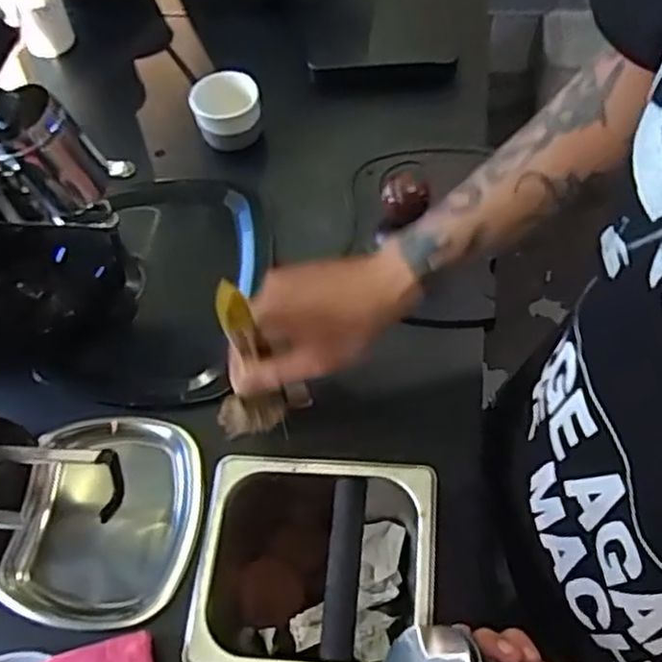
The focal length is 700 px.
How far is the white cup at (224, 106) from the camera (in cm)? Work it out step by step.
Endpoints: (224, 70), (225, 152)
True span ≈ 8.2 cm
Span in the image = √((225 − 224)² + (152 − 70)²) = 82 px
Depth = focal length × true span / span in the image = 700 × 8.2 / 82 = 70.0 cm
